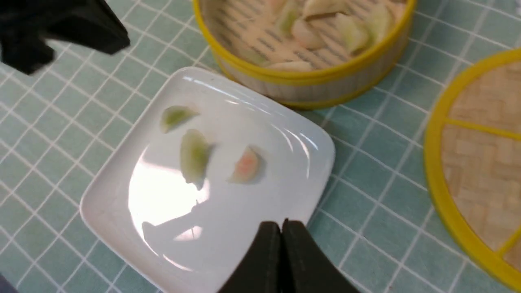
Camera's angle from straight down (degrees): 24
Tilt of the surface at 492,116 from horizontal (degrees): 11
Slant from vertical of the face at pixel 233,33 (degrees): 78
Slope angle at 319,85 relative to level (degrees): 89
